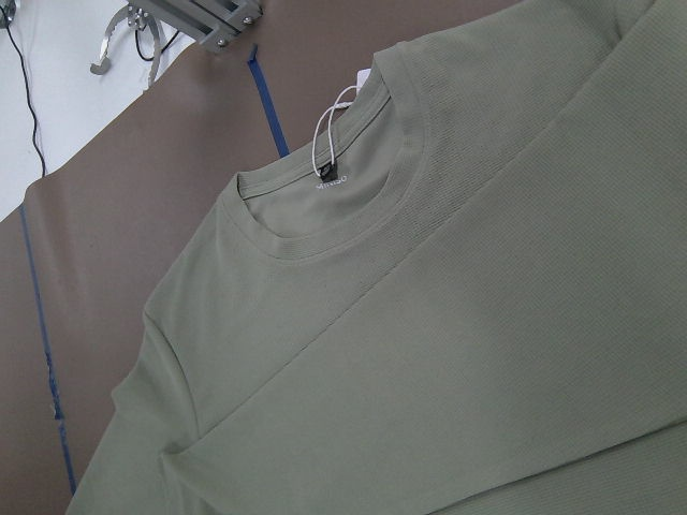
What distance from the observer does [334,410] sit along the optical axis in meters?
0.38

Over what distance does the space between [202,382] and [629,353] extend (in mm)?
347

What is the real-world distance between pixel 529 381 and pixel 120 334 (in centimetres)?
41.1

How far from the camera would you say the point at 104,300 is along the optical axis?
1.775 ft

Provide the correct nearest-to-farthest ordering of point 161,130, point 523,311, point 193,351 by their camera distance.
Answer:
point 523,311, point 193,351, point 161,130

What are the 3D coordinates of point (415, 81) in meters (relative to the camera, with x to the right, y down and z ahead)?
(0.052, -0.129, 0.364)

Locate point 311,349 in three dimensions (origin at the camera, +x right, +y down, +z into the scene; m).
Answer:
(-0.026, 0.075, 0.397)

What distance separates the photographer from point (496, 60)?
33.7cm

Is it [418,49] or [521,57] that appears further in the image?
[418,49]

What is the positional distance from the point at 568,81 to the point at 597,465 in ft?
0.77

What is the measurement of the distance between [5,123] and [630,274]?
39.89 inches

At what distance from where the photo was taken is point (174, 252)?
1.605ft

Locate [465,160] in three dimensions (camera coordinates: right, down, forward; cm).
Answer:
(8.3, -6.6, 34.3)

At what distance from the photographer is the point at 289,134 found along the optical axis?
425 mm

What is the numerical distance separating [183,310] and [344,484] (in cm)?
22.2

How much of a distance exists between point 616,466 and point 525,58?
0.26m

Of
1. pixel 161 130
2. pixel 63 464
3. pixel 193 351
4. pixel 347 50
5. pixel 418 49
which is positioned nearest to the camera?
pixel 418 49

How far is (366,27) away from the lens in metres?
0.39

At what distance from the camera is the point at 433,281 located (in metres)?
0.35

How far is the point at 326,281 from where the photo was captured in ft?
1.29

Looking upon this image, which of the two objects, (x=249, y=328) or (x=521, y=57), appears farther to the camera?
(x=249, y=328)

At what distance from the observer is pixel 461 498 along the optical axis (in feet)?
1.08

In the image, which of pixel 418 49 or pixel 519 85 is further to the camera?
pixel 418 49
